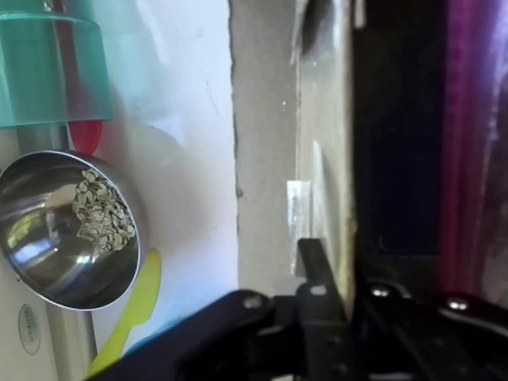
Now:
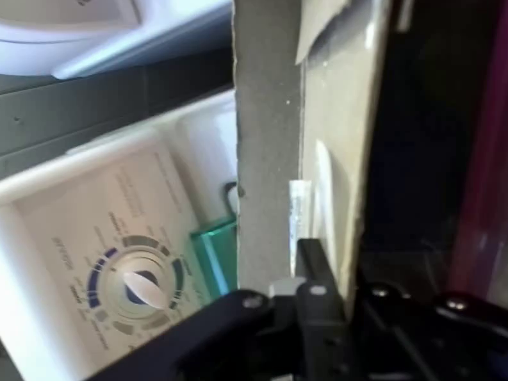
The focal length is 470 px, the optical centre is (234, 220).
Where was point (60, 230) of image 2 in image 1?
out of view
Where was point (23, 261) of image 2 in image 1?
out of view
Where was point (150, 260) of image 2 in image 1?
out of view
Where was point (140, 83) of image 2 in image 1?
out of view
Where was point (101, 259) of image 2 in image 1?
out of view
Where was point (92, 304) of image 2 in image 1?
out of view
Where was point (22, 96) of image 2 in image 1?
out of view
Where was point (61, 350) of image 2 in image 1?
out of view
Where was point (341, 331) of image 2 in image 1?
on the gripper
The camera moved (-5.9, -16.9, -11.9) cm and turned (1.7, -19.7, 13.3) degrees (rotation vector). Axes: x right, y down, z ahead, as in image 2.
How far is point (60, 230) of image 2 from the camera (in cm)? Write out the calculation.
Same point in image 1: out of view, so can't triangulate
Depth ≈ 40.1 cm
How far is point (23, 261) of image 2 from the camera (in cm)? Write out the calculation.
Same point in image 1: out of view, so can't triangulate
Depth ≈ 38.7 cm
